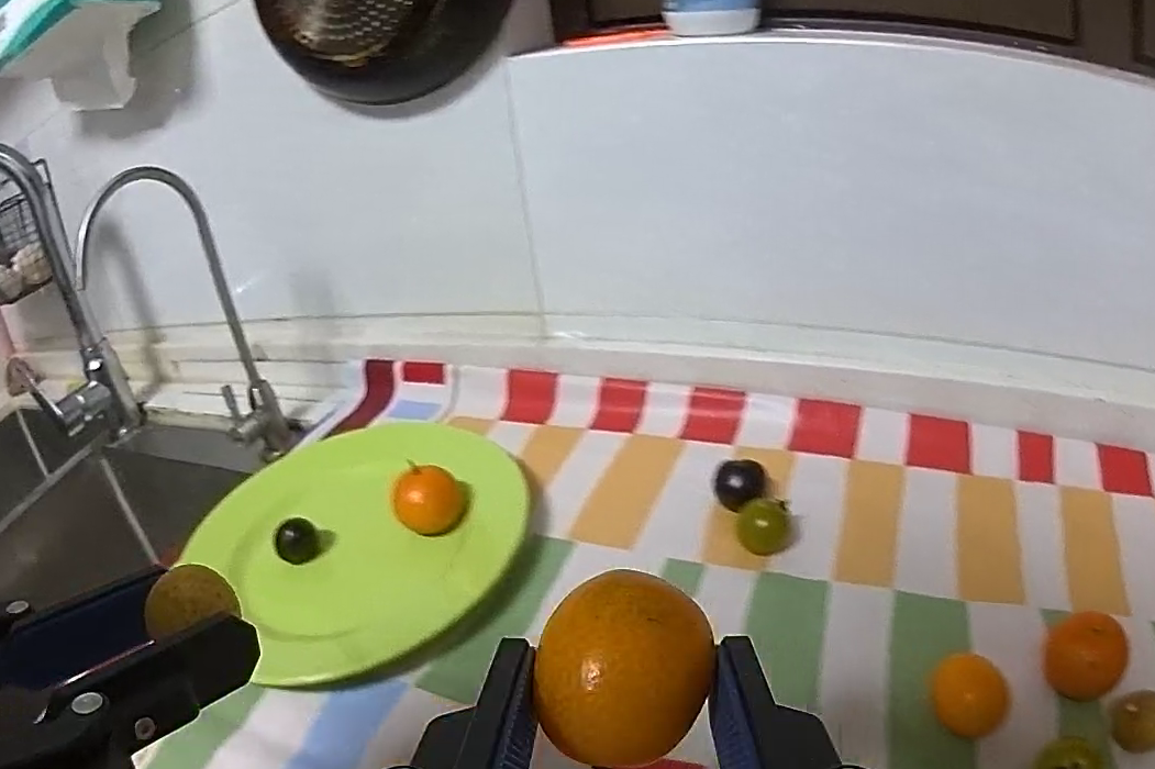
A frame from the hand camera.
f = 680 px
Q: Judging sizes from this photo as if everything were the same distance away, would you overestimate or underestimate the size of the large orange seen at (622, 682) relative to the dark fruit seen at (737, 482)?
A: overestimate
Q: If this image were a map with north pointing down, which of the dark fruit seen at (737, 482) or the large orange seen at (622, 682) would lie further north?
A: the large orange
